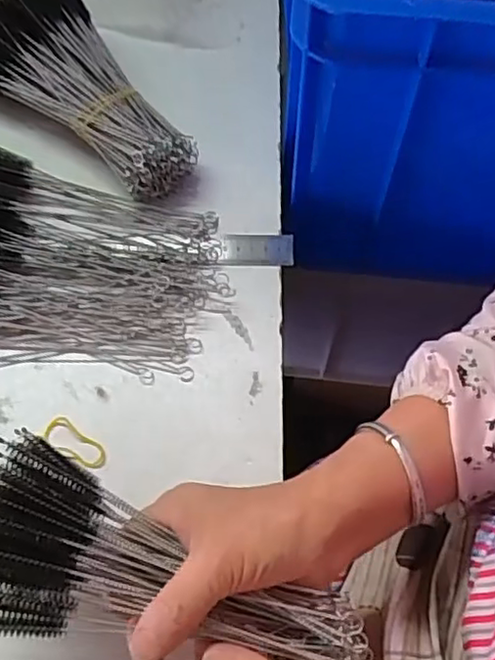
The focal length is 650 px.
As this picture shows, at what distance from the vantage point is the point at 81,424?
1.357 ft

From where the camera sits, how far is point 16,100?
1.705 ft

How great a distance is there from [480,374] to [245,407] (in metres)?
0.156

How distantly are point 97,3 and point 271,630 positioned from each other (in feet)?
1.729

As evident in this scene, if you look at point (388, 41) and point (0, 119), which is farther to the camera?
point (0, 119)

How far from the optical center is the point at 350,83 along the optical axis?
407 millimetres

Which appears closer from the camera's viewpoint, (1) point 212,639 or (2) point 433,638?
(1) point 212,639

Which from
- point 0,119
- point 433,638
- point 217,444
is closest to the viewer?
point 433,638

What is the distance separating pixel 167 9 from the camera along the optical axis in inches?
22.83

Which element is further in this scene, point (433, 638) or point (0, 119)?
point (0, 119)

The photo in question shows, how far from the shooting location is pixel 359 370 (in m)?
0.778

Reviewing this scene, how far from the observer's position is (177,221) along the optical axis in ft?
1.598

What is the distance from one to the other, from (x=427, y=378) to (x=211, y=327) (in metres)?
0.165

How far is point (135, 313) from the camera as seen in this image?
17.37 inches

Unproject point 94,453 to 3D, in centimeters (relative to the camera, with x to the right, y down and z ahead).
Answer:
(-9.7, 7.9, 40.4)

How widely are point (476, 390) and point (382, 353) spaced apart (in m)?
0.432

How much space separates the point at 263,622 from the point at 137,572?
0.067m

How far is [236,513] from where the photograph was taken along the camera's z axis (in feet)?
1.009

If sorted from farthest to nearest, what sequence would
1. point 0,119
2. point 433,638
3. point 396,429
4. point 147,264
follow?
point 0,119 → point 147,264 → point 433,638 → point 396,429

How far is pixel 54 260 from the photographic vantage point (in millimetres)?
460

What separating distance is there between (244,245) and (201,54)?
0.668 feet

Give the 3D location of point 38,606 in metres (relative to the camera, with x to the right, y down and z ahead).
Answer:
(-0.097, 0.128, 0.287)

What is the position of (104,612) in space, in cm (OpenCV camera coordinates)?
(-6.7, 13.3, 29.1)
